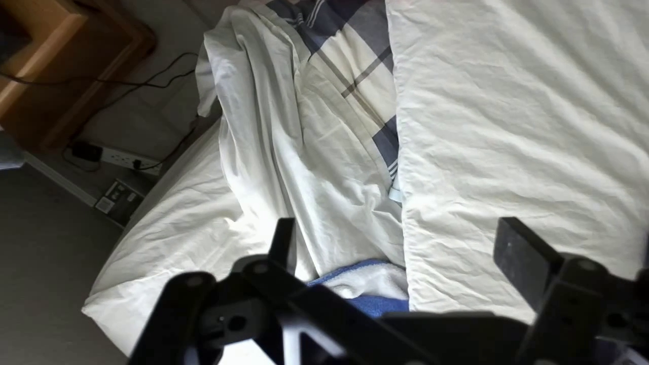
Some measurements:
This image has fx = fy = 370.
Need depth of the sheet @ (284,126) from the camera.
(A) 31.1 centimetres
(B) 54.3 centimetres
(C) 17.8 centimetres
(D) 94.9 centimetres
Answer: (B)
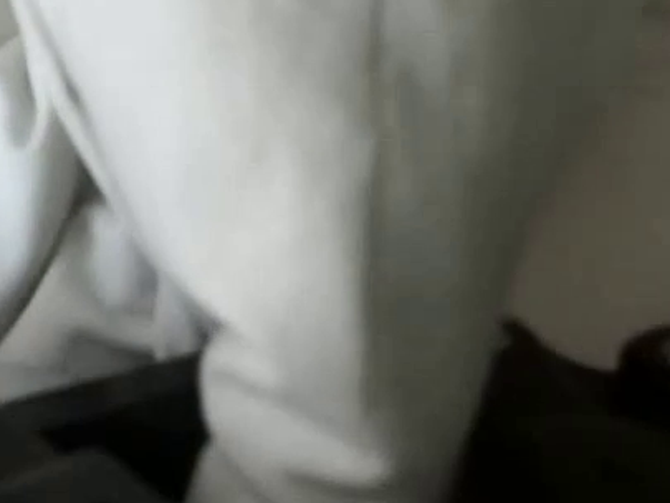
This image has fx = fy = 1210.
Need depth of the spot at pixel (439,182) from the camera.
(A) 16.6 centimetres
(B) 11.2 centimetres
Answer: (B)
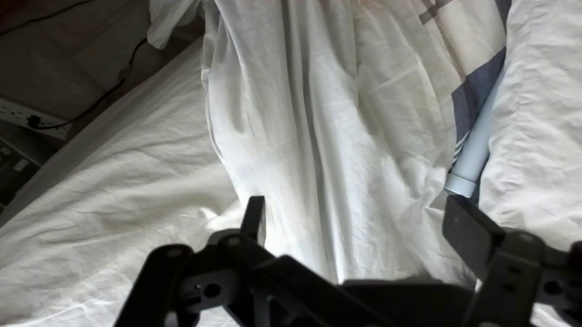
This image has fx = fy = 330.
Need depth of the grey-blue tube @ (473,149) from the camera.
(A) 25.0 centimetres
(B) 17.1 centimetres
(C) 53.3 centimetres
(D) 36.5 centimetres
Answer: (D)
